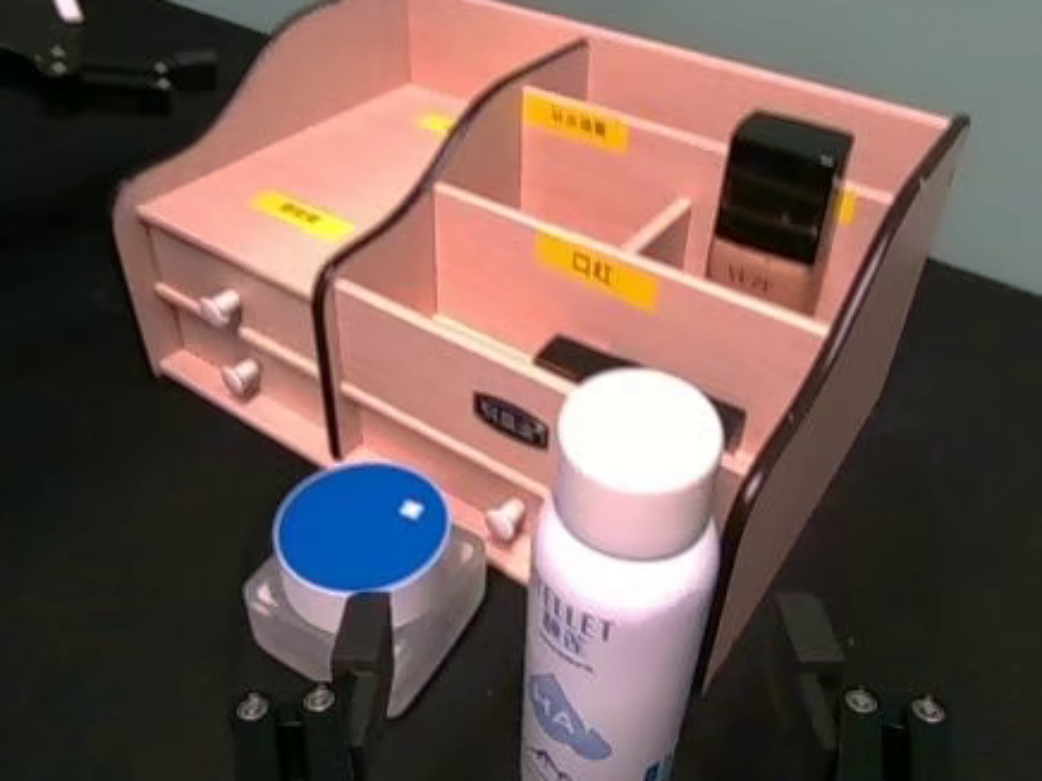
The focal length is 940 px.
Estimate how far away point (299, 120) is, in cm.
44.0
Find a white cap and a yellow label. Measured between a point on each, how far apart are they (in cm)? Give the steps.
White cap: pixel (636, 433), depth ≈ 19.5 cm
Yellow label: pixel (579, 261), depth ≈ 33.6 cm
Difference in the image plane ≈ 4.5 cm
Depth difference = 33.6 - 19.5 = 14.1 cm
Distance = sqrt(difference in the image plane^2 + depth difference^2) = sqrt(4.5^2 + 14.1^2) = 14.8 cm
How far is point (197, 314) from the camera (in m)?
0.395
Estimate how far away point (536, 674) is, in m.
0.231
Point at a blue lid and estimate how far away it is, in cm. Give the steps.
Pixel: (362, 524)
Opposite edges: (273, 529), (448, 529)
Size in pixels = 448 - 273 = 175 px
True size ≈ 5.3 cm
Distance from the camera = focal length * true size / size in pixels = 940 * 5.3 / 175 = 28.5 cm
